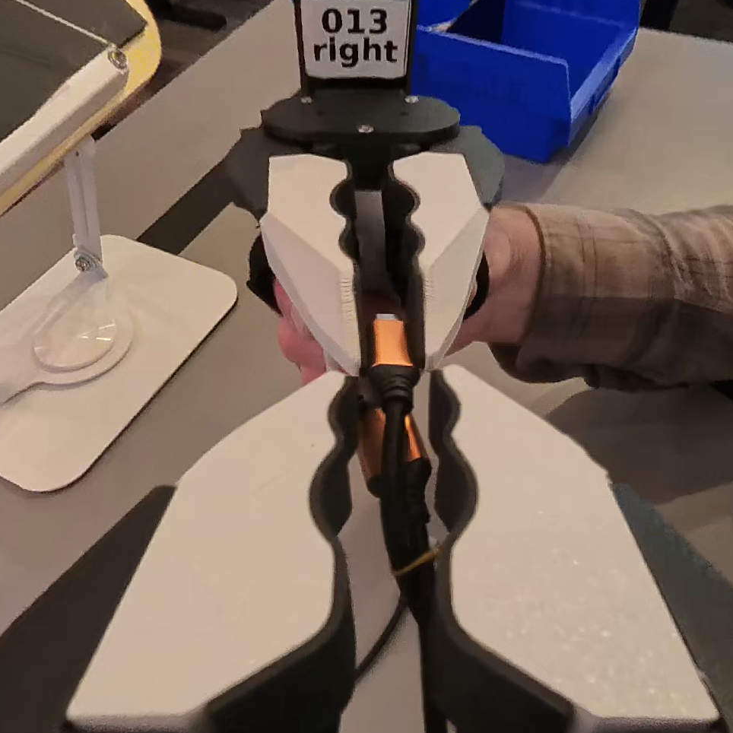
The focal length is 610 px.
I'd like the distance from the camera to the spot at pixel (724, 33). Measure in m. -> approximately 2.294 meters
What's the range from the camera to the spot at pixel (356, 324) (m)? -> approximately 0.145 meters
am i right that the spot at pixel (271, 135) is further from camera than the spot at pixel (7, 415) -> no
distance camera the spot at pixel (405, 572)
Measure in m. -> approximately 0.125 meters
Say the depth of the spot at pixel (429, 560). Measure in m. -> approximately 0.120 meters
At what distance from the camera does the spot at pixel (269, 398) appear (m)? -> approximately 0.454 meters
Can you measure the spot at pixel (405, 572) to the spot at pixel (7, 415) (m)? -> approximately 0.421 meters
